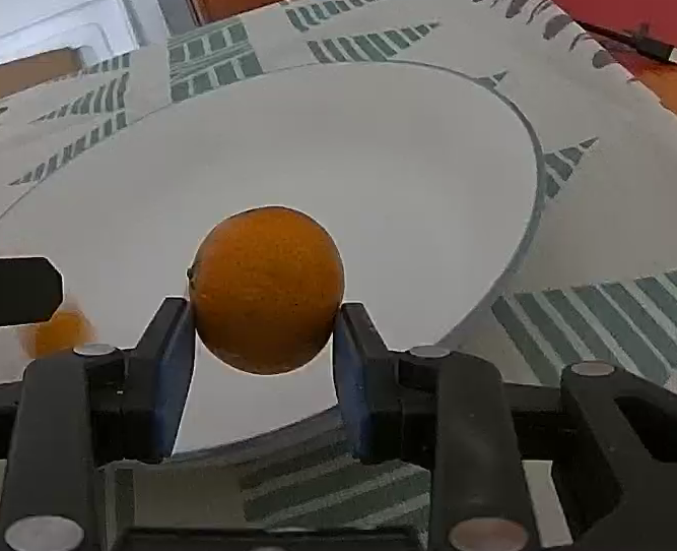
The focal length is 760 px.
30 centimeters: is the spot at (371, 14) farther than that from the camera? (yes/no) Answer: yes
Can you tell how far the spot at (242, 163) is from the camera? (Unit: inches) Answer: 12.2 inches
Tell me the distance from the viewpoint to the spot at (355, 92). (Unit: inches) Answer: 11.8 inches
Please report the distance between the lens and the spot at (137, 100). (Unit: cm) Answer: 44.1 centimeters
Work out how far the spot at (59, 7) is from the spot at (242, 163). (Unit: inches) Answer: 60.2 inches
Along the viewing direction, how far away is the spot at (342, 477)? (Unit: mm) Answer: 197 millimeters
